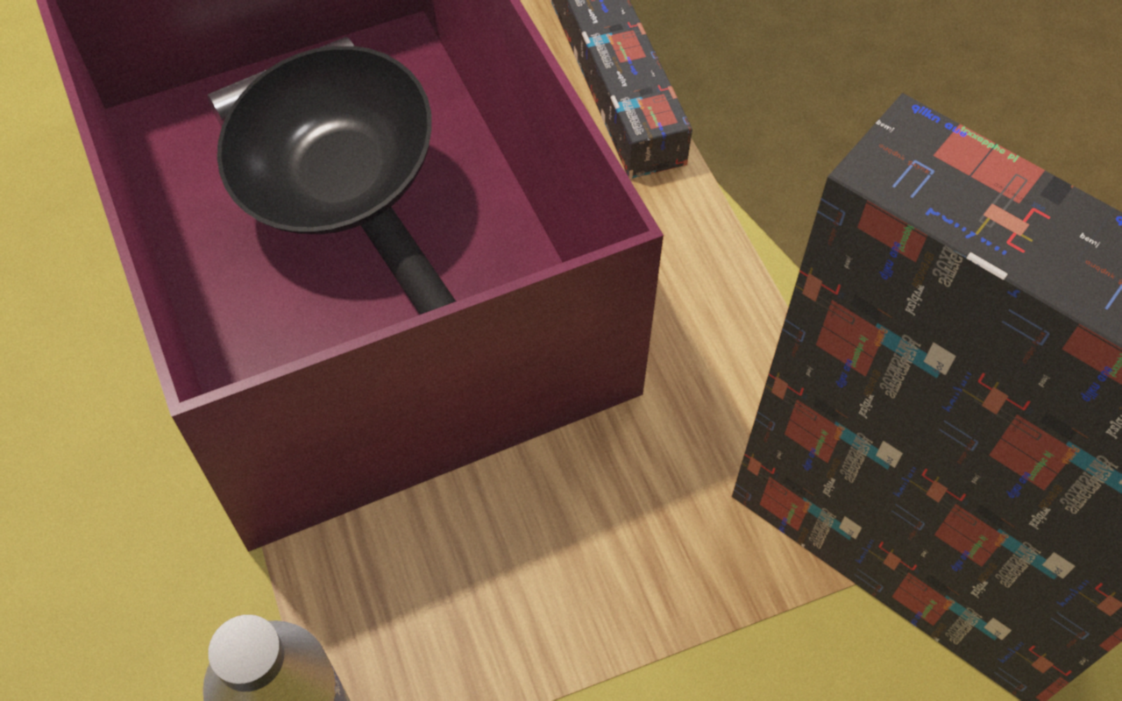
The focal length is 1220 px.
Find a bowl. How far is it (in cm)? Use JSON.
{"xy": [325, 140], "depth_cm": 84.0}
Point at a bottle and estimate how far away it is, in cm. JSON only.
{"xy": [268, 664], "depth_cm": 52.2}
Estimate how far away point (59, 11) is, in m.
0.799
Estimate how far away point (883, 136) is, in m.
0.492
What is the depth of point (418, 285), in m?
0.788
